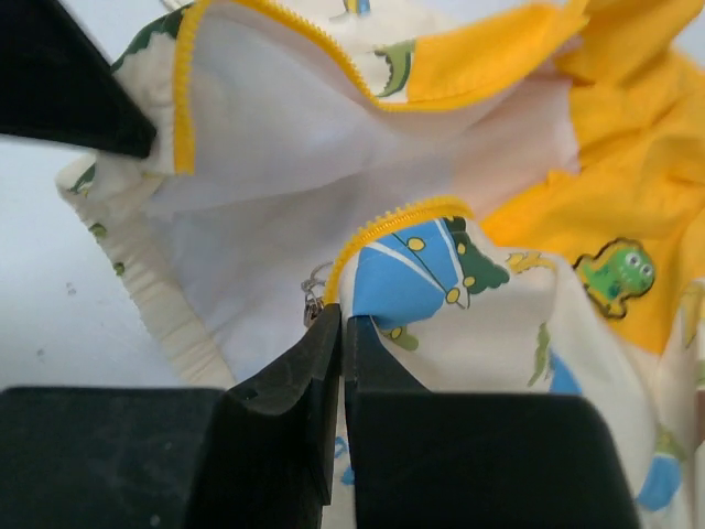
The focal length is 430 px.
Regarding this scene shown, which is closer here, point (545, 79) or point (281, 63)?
point (281, 63)

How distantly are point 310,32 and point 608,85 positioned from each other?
10.07 inches

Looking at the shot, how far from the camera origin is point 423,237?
14.3 centimetres

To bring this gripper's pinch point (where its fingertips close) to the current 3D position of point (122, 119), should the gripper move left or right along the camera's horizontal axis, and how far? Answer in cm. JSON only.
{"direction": "left", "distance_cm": 7.6}

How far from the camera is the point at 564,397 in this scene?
0.034m

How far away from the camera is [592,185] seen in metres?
0.303

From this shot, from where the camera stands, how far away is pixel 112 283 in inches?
10.81

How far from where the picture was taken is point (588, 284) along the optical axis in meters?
0.276

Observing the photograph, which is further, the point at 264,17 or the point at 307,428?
the point at 264,17

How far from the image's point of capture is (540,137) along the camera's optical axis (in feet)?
1.023

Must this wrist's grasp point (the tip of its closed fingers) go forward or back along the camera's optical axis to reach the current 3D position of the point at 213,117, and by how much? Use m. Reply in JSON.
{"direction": "forward", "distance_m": 0.027}

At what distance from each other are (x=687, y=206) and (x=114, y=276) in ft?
1.297

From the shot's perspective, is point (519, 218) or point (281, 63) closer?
point (281, 63)

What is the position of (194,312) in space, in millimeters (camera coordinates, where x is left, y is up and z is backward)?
(101, -31, -259)

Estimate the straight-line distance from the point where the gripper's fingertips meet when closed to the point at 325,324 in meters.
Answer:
0.028

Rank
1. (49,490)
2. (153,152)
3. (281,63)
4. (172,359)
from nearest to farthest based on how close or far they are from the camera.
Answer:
1. (49,490)
2. (153,152)
3. (281,63)
4. (172,359)

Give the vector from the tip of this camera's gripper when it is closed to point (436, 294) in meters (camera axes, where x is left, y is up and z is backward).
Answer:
(-0.030, 0.008, 0.010)

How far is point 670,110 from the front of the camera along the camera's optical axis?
0.330 m

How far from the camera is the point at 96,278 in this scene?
0.903 feet

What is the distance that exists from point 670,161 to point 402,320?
0.291 m

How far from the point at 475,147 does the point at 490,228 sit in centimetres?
6.1

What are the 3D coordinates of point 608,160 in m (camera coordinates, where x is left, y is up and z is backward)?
(-0.179, 0.073, -0.312)

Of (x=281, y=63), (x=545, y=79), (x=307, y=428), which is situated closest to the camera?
(x=307, y=428)

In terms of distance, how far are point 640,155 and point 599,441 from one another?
1.120 feet

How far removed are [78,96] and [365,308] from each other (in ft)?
0.369

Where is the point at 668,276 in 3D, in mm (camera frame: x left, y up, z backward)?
(-202, -10, -283)

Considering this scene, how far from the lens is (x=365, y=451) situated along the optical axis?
1.23 inches
